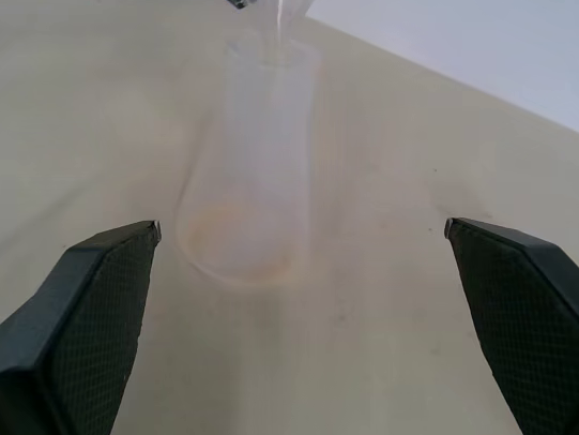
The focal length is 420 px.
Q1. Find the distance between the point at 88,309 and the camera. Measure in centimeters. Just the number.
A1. 6.5

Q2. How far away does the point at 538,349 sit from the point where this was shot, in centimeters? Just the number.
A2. 6.9

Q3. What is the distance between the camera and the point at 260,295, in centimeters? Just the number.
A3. 23.3

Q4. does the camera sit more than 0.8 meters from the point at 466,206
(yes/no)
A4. no

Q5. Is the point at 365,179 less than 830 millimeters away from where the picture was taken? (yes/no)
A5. yes

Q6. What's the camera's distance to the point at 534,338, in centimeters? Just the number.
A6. 7.0

